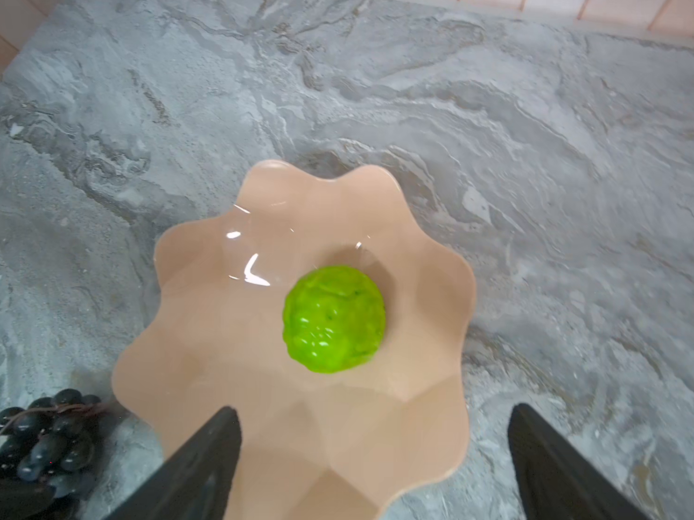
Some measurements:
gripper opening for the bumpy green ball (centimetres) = 6.9
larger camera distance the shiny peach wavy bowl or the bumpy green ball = shiny peach wavy bowl
